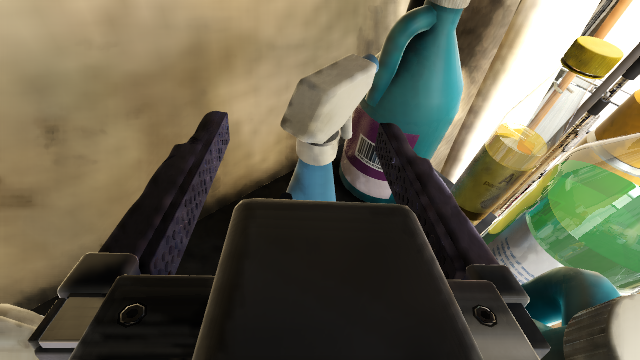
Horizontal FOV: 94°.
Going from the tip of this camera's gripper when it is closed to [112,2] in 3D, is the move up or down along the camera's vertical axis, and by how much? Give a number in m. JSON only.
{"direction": "up", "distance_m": 0.102}

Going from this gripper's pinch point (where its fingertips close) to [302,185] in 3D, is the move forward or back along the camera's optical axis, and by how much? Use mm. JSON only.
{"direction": "forward", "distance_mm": 76}

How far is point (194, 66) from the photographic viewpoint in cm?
29.2

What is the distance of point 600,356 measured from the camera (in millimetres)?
84

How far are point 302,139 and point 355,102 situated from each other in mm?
57

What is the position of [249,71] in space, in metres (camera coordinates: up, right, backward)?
(0.122, -0.079, -0.338)

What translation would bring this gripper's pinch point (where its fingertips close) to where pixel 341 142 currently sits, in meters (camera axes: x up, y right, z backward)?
(0.047, 0.051, -0.425)

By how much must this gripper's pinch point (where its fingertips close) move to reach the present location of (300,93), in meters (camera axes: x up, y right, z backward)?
(0.025, -0.003, -0.016)

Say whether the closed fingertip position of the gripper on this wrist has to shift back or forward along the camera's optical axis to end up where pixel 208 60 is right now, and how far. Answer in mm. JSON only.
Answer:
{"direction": "forward", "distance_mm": 131}

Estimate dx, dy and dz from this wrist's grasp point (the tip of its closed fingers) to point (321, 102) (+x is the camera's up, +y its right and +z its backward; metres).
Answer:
(0.019, 0.009, -0.012)

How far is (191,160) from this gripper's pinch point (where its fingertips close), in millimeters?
68

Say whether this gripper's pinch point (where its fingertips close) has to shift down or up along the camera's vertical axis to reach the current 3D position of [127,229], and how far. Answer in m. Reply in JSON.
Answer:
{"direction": "down", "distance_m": 0.041}

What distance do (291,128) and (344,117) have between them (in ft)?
0.152

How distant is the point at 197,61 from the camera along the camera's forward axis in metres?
0.291

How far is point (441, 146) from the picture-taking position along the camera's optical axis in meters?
1.136

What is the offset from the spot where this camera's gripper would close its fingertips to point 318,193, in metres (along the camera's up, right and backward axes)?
(-0.038, 0.007, -0.087)

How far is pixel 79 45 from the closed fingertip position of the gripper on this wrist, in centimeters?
19.3

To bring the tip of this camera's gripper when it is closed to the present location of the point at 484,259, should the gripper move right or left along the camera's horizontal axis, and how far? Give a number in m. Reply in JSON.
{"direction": "right", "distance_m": 0.056}

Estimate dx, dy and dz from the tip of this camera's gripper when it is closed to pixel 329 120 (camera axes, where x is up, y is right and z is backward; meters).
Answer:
(0.012, 0.015, -0.029)

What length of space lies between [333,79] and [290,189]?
103 mm
